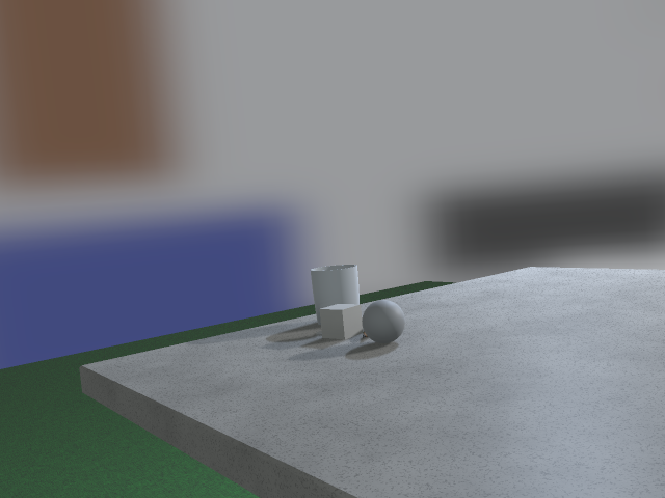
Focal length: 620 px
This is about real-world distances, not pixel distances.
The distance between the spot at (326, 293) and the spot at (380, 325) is 5.9 inches.
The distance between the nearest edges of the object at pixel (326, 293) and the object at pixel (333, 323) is 1.5 inches.
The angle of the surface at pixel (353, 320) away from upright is 0°.
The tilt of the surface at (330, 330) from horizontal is 90°.
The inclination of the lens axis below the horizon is 4°.
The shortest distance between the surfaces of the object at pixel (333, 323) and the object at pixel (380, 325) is 1.2 inches.
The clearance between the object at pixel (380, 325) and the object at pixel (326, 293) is 4.1 inches.
